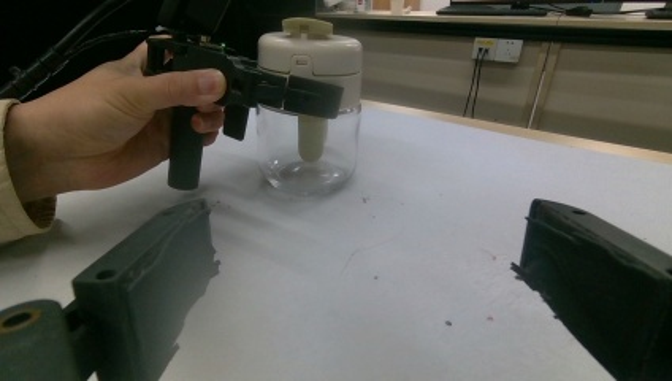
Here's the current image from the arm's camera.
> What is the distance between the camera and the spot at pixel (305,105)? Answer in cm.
~22.3 centimetres
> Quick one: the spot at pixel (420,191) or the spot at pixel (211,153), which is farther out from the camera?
the spot at pixel (211,153)
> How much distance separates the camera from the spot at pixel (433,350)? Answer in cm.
~16.1 centimetres
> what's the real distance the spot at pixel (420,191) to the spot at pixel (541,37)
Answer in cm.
~128.6 centimetres
